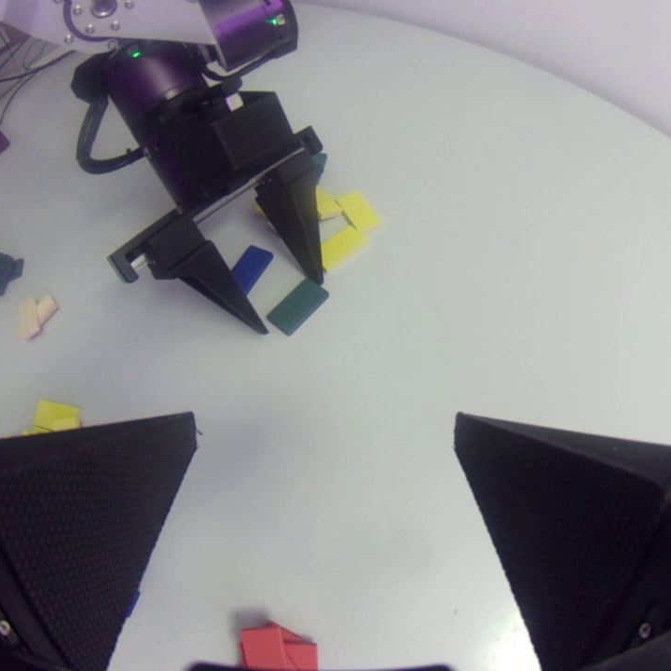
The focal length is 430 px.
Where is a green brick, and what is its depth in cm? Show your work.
Pixel: (296, 307)
Endpoints: (277, 326), (318, 285)
Apparent span = √((318 − 277)² + (326 − 285)²) = 58 px
Real span ≈ 4.2 cm
Depth = focal length × real span ÷ apparent span = 430 × 4.2 ÷ 58 = 31.1 cm
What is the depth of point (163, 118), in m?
0.20
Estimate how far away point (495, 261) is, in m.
0.31
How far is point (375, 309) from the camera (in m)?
0.30
